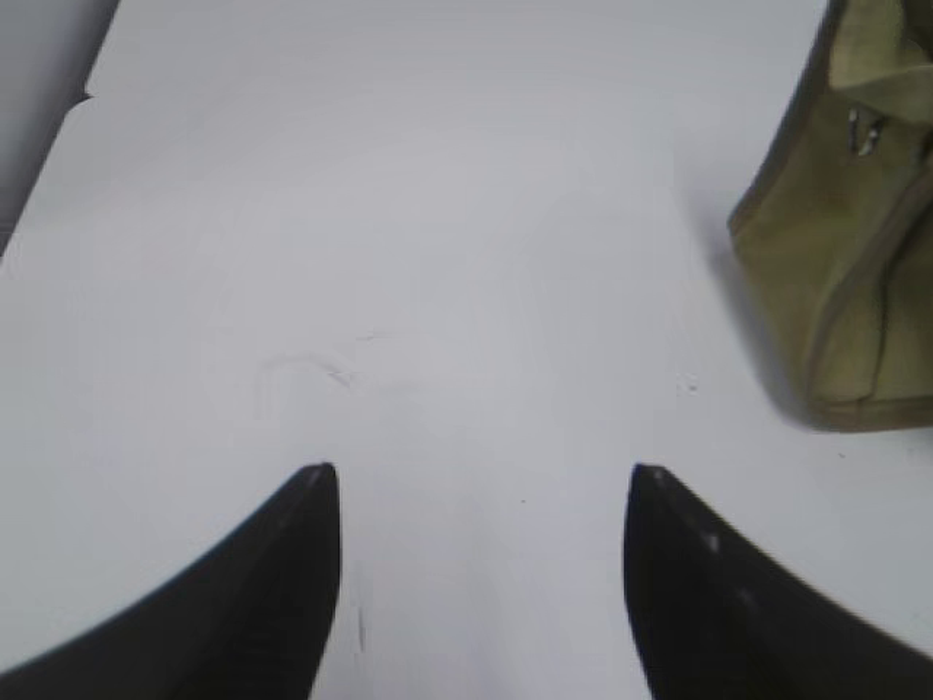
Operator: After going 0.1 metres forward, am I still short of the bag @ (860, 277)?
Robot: yes
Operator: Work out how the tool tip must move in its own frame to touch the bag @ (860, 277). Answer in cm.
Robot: right by 18.3, down by 2.9 and forward by 22.8
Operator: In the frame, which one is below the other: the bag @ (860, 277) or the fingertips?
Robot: the fingertips
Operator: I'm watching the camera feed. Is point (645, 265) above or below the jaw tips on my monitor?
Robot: above
